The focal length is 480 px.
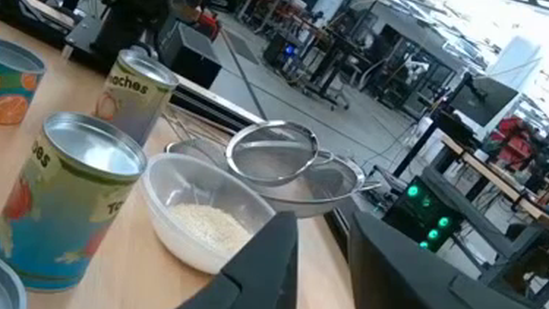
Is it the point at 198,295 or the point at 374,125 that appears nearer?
the point at 198,295

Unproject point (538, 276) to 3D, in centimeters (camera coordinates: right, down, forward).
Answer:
(188.7, 86.9, 334.5)

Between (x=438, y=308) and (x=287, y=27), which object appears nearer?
(x=438, y=308)

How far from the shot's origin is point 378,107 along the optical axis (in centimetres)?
522.5

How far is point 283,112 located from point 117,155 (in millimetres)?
3910

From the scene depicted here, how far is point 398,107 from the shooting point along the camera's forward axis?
5.284 m

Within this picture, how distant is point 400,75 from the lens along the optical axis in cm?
526.1

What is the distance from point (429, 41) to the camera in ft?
17.001

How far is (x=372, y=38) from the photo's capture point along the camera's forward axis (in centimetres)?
527.7

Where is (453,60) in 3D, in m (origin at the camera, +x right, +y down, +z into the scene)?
(1.941, -1.017, 5.140)

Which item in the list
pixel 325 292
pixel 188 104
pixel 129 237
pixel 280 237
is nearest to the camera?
pixel 280 237

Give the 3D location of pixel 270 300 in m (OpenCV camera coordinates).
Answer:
(-0.001, 0.021, 0.067)

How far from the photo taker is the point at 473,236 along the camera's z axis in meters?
3.517

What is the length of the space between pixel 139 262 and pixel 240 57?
477.6cm

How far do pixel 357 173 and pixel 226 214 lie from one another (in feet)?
0.630

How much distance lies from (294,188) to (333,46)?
4.942m

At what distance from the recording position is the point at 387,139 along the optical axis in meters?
4.951

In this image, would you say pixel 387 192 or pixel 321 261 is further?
pixel 387 192

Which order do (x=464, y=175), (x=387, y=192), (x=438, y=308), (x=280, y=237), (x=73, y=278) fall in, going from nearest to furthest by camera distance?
(x=438, y=308), (x=280, y=237), (x=73, y=278), (x=464, y=175), (x=387, y=192)

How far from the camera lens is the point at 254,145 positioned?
0.660 m

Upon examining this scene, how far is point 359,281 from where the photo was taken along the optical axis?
0.094 m

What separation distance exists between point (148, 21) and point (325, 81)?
15.603 feet

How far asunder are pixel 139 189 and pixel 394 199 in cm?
373.1
